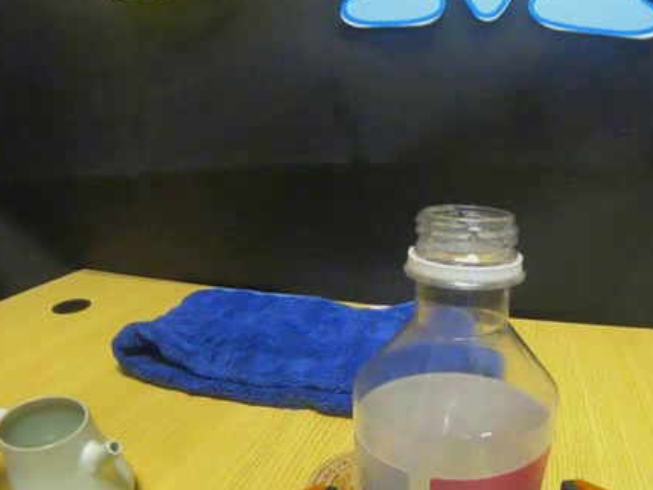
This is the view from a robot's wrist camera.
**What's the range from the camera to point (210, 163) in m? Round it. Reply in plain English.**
About 0.63 meters from the camera.

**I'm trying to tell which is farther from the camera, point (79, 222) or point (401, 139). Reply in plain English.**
Point (79, 222) is deeper.

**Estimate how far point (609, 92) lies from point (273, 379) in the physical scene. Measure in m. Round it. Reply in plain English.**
Just about 0.46 meters.

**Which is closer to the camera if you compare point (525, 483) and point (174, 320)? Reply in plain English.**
Point (525, 483) is closer to the camera.

